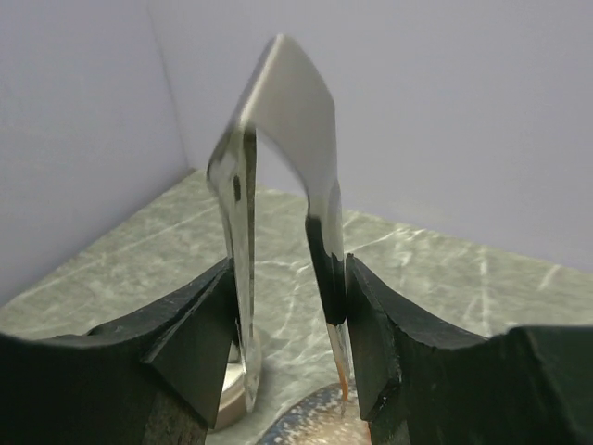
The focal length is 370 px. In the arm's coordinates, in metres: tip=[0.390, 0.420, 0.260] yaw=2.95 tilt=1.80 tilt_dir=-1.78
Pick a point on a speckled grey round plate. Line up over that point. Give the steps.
Speckled grey round plate: pixel (313, 421)
Going straight down, the gripper lands: below the image
Error right in the image ≈ -0.002 m
Error up in the image ≈ 0.044 m
Image right, in the arm's axes = (cos(yaw), sin(yaw)) = (cos(2.95), sin(2.95)) = (-0.982, 0.190)
Image up, in the arm's axes = (-sin(yaw), cos(yaw)) = (-0.190, -0.982)
Move = error right × image right + error up × image up = -0.002 × (-0.982, 0.190) + 0.044 × (-0.190, -0.982) = (-0.006, -0.044) m
Target = tip + move = (0.390, 0.420) + (-0.006, -0.044) = (0.384, 0.376) m
Length of the move = √((-0.006)² + (-0.044)²) = 0.044 m
Already lined up (within 0.02 m)? 0.044 ≥ 0.02, so no
